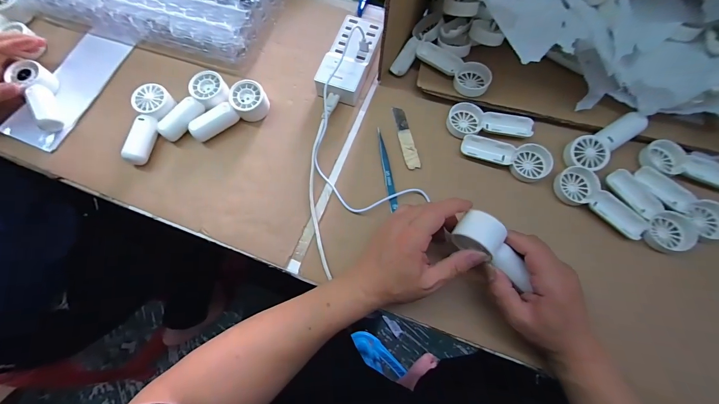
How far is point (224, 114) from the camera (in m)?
0.42
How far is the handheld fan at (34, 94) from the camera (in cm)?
44.2
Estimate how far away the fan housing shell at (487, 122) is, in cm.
43.3
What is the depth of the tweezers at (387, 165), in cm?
42.5
